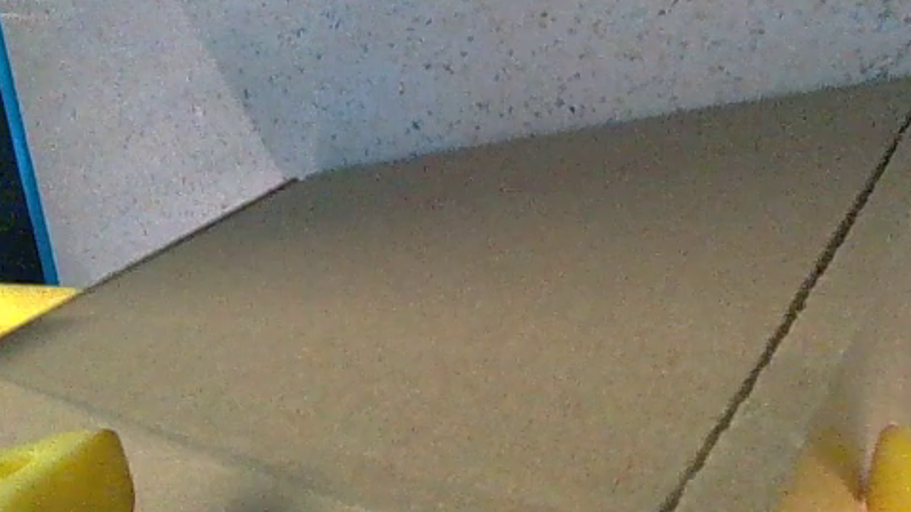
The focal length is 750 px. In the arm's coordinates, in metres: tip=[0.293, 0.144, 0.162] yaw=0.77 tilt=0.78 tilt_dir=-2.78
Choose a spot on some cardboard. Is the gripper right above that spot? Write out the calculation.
Cardboard: pixel (569, 381)
Going straight down, the gripper lands at: (497, 465)
Gap right in the picture ≈ -0.001 m
Gap up in the picture ≈ 0.005 m
Picture right, in the arm's axes = (cos(yaw), sin(yaw)) = (cos(0.77), sin(0.77)) = (0.718, 0.696)
Picture up, in the arm's axes = (-sin(yaw), cos(yaw)) = (-0.696, 0.718)
Move = gap right × picture right + gap up × picture up = -0.001 × (0.718, 0.696) + 0.005 × (-0.696, 0.718) = (-0.004, 0.003) m
New position = tip + move = (0.293, 0.144) + (-0.004, 0.003) = (0.289, 0.147) m
Length of the move = √((-0.004)² + 0.003²) = 0.005 m
Lined up (within 0.02 m)? 0.005 < 0.02, so yes
